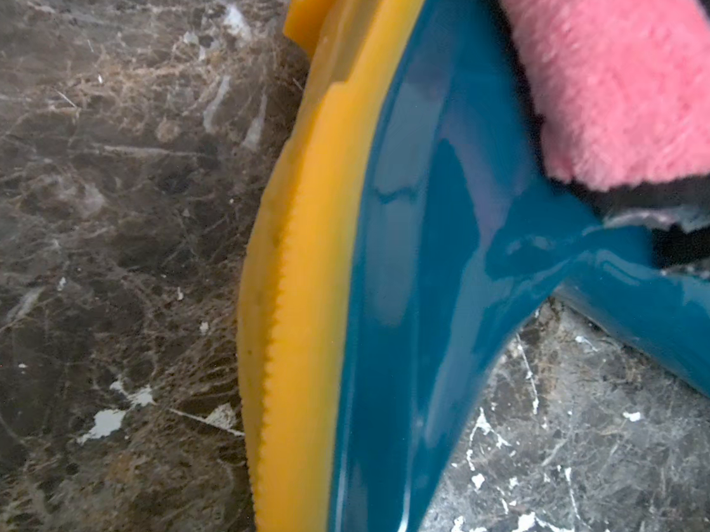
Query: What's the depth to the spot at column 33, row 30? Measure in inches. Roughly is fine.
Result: Somewhere near 6in.
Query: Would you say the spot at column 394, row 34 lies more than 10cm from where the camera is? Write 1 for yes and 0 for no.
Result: 0
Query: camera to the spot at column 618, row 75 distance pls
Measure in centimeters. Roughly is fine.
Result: The spot at column 618, row 75 sits about 9cm away.
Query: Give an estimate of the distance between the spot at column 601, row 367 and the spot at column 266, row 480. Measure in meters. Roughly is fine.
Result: Somewhere around 0.19m.
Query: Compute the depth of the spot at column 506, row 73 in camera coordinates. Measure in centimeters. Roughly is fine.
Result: It's roughly 10cm from the lens.
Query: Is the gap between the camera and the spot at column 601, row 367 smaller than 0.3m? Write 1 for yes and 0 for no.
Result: 1
